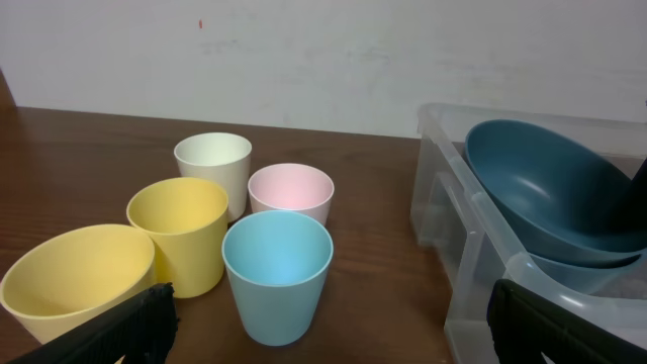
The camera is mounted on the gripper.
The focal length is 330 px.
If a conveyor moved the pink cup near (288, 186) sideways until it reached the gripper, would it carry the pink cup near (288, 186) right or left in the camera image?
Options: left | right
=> right
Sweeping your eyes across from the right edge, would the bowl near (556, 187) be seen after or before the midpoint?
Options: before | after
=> before
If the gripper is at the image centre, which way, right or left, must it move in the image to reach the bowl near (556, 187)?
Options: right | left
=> right
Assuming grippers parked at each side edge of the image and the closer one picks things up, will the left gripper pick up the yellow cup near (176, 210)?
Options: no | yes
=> yes
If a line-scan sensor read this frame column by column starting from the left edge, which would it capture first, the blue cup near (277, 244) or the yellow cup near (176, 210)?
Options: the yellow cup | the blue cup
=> the yellow cup
